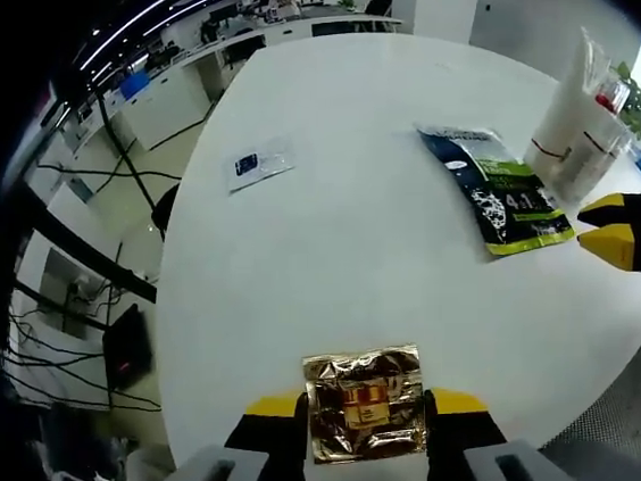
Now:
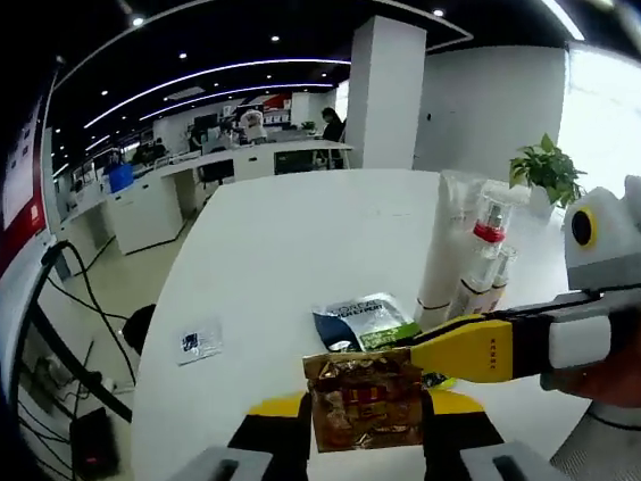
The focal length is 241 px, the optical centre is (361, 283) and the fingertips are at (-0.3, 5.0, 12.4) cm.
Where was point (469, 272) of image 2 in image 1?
[595, 129]
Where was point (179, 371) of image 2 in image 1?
[229, 200]
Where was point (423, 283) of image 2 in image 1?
[544, 124]
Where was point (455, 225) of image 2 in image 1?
[587, 81]
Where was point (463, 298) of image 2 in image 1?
[583, 151]
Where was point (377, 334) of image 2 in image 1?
[493, 163]
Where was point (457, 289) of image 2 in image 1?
[578, 141]
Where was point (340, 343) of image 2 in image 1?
[455, 163]
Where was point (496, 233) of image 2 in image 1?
[612, 105]
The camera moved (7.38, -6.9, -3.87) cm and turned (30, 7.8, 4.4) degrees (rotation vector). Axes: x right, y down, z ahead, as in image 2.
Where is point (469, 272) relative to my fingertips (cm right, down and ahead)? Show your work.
In image 1: (595, 129)
Lens distortion: too large to triangulate
Depth by eye ≈ 22.1 cm
Right of the camera ≈ 10.7 cm
Down from the camera ≈ -1.1 cm
Offset = (right, down, depth) − fingertips = (10.7, -1.1, 22.1) − (-0.3, 5.0, 12.4) = (11.0, -6.1, 9.7) cm
Would closing now pinch that exact spot? no
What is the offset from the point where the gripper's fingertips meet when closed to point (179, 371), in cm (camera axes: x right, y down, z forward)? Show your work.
In image 1: (229, 200)
Lens distortion: too large to triangulate
Depth by eye ≈ 20.4 cm
Right of the camera ≈ -21.1 cm
Down from the camera ≈ 10.2 cm
Offset = (right, down, depth) − fingertips = (-21.1, 10.2, 20.4) − (-0.3, 5.0, 12.4) = (-20.8, 5.2, 8.0) cm
Would closing now pinch that exact spot? no
